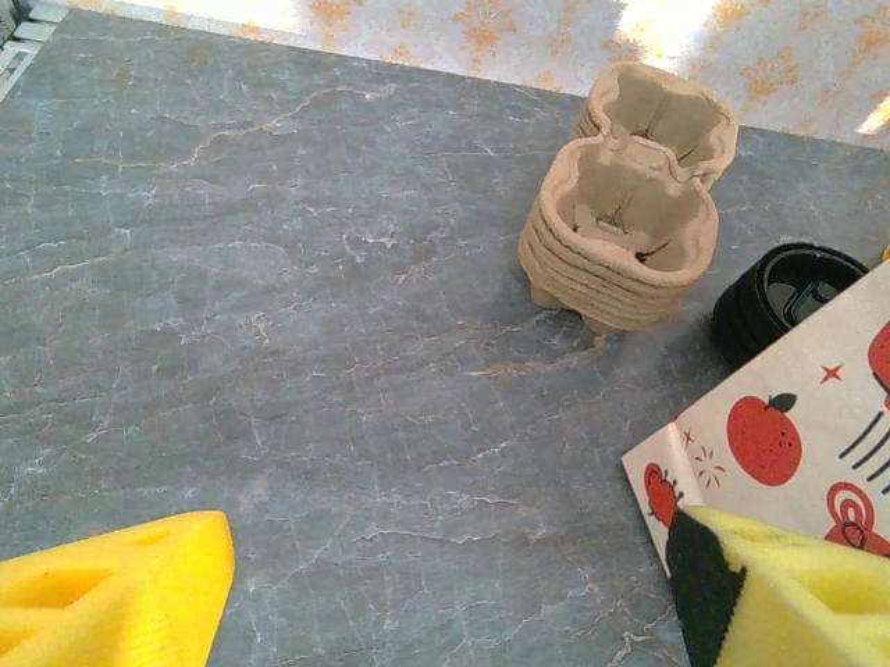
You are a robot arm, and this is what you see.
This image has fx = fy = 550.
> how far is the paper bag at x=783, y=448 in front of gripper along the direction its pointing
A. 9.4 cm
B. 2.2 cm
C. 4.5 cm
A.
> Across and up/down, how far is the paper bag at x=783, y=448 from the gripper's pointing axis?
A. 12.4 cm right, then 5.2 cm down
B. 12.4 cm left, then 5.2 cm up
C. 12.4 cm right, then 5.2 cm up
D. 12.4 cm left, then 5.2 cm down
A.
